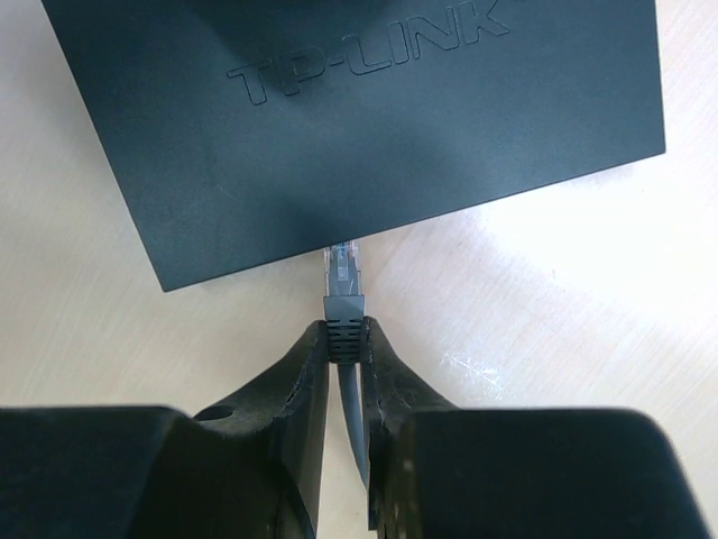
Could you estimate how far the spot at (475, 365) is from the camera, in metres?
about 0.177 m
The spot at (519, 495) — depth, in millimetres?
about 30 mm
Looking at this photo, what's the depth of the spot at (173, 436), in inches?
about 1.4 in
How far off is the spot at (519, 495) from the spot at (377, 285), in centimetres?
about 13.7 cm
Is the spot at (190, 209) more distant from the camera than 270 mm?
no
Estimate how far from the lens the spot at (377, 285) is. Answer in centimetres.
about 16.7 cm
